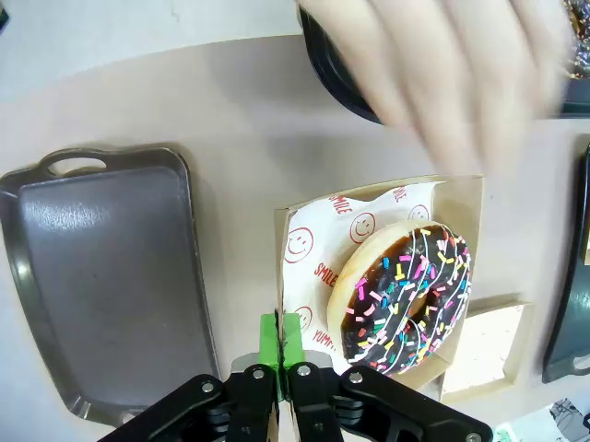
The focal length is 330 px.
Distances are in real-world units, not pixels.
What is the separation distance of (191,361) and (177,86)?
12.76 inches

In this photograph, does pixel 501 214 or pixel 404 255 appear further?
pixel 501 214

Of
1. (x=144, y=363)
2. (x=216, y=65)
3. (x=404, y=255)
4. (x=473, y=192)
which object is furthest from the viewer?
(x=144, y=363)

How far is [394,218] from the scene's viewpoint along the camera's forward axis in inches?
6.59

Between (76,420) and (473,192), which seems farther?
(76,420)

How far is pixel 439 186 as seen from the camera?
0.588ft

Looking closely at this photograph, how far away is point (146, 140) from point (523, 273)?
485 millimetres

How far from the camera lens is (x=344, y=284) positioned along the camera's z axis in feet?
0.49

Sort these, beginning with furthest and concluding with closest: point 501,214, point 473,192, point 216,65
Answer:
point 501,214 → point 216,65 → point 473,192

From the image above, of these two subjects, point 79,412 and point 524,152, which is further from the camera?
point 79,412

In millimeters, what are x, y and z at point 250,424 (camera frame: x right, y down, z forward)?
(-12, 52, 77)

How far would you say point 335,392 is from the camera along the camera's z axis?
3.74 inches

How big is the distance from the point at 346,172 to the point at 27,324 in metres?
0.51

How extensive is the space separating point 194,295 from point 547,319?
0.50 m

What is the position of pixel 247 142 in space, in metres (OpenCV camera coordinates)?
(-0.047, -0.083, 0.324)

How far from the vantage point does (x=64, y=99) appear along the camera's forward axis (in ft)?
1.00

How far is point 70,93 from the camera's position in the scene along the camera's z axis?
30.3 cm

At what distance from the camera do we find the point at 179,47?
298 mm

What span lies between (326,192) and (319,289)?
193 mm

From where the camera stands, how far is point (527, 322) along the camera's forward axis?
0.38 meters

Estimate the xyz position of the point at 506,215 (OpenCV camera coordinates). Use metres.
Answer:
(0.256, -0.013, 0.346)

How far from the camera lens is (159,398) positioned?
0.40 m

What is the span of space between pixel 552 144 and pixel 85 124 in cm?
56.5
